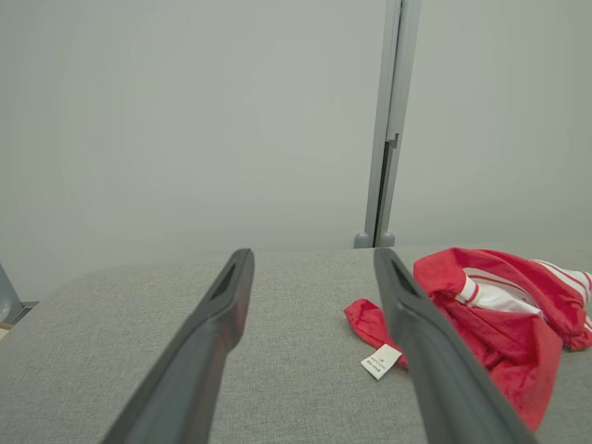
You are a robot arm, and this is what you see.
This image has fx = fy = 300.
(1) Q: distance between point column 81, row 304 and point column 73, row 216 in inches? Format: JSON
Solution: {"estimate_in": 18.5}
(2) Length of the straight line joining point column 66, row 178 and point column 320, row 402 in inches? Format: JSON
Solution: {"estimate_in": 30.0}
(3) Is point column 28, row 264 located more distant from the camera compared to point column 494, row 312? Format: JSON
Solution: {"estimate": true}
